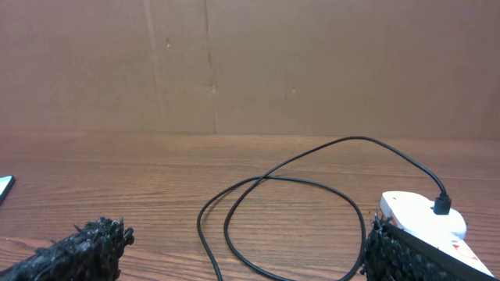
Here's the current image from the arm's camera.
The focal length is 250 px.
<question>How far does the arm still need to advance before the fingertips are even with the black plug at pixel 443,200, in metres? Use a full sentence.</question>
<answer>Only counting the approach direction, the black plug at pixel 443,200 is forward of the fingertip plane by 0.15 metres.</answer>
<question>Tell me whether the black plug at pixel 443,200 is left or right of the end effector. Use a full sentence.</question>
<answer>To grasp the black plug at pixel 443,200, the jaws have to slide right.</answer>
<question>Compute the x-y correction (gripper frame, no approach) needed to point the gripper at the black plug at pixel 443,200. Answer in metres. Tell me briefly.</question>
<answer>It's 0.21 metres to the right and 0.10 metres down.</answer>
